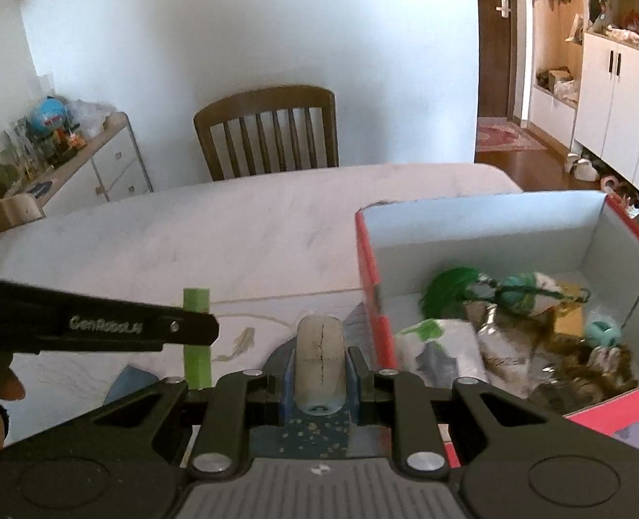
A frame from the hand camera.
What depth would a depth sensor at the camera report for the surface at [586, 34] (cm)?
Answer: Close to 151.7 cm.
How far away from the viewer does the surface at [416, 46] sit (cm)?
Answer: Around 106.0 cm.
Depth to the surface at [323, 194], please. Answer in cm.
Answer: Around 55.2 cm.
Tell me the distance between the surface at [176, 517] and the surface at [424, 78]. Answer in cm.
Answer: My estimate is 134.2 cm.
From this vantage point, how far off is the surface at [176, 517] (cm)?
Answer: Looks like 4.0 cm.
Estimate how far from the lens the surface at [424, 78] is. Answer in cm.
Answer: I'd say 113.2 cm.
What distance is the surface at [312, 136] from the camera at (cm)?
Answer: Its depth is about 114.4 cm.
